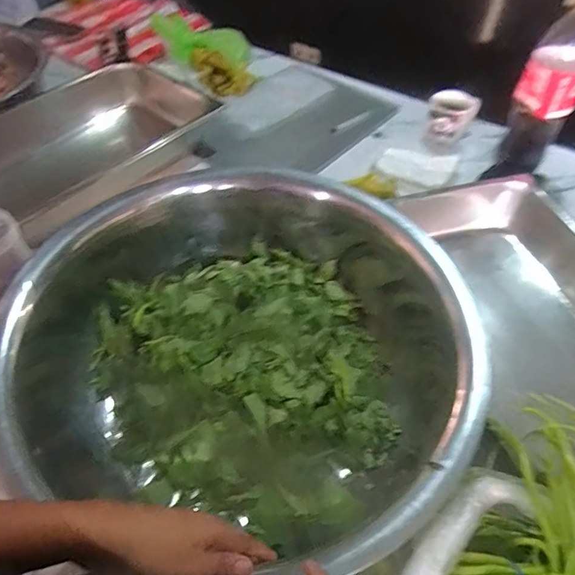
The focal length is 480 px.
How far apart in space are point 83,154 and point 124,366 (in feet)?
2.361

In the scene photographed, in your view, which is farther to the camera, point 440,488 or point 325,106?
point 325,106

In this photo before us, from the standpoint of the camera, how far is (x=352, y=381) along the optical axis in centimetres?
66.4

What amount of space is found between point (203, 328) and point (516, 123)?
0.770 metres

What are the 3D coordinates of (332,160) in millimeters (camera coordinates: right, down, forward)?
(99, -276, 1070)

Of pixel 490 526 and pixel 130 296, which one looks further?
pixel 130 296

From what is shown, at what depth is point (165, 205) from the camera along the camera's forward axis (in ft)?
2.355

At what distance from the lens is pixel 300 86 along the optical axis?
126.8 cm

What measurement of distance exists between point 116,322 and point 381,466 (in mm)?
425

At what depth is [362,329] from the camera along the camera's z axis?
0.724 m

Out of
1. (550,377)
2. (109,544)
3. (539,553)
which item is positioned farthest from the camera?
(550,377)

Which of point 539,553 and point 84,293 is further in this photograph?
point 84,293

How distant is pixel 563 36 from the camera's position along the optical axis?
836 mm

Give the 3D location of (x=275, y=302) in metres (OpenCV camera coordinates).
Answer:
(-0.016, 0.021, 0.653)

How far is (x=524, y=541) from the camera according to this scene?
0.448m

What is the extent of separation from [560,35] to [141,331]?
32.96 inches

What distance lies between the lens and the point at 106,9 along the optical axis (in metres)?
1.605

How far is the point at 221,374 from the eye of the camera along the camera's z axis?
59.1 cm

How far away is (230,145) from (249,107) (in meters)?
0.184

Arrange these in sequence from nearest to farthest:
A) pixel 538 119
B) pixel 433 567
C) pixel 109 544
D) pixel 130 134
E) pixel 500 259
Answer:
pixel 109 544 < pixel 433 567 < pixel 500 259 < pixel 538 119 < pixel 130 134

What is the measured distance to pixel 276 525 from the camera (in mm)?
531

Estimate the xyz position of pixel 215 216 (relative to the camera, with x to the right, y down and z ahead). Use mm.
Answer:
(-115, -111, 767)

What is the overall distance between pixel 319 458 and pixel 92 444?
0.964ft
